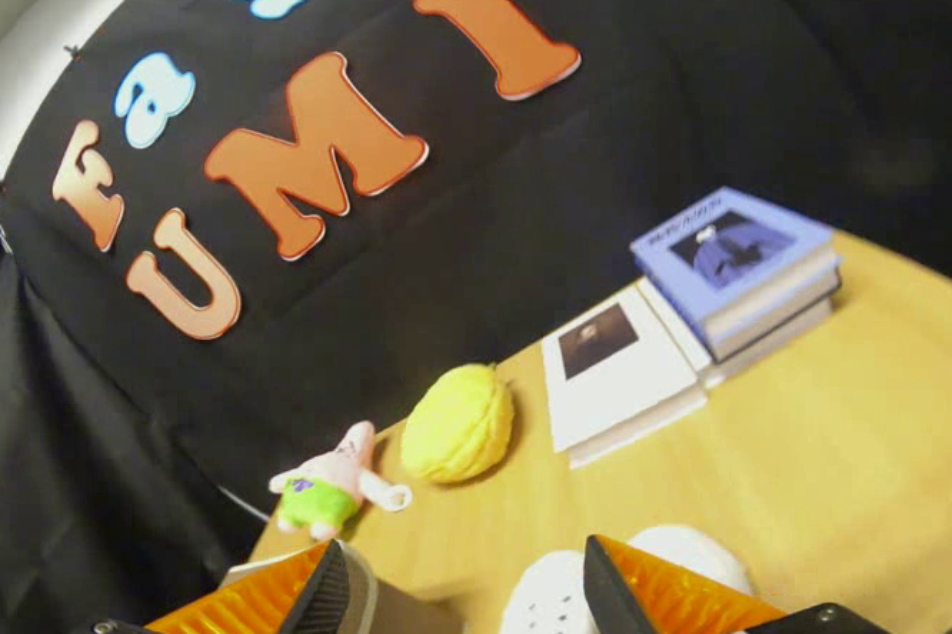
After a 90-degree counterclockwise rotation of the image, is the blue book at (741,259) positioned below or above the yellow bumpy ball? Return JSON.
Answer:
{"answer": "above"}
For someone standing across from the camera and looking straight back at it, is the white book at (619,370) to the right or left of the yellow bumpy ball? Return JSON.
Answer:
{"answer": "left"}
Should someone behind the camera, looking the same way, grab the white book at (619,370) with their left or right hand to avoid reaching across their body? Return JSON.
Answer:
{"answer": "right"}
Does dragging the blue book at (741,259) leftward take it away from the middle of the image? Return JSON.
Answer:
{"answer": "no"}
Picture a shutter sliding down over the image from the top. Which gets covered first: the blue book at (741,259) or the white book at (619,370)? Return JSON.
Answer:
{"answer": "the blue book"}
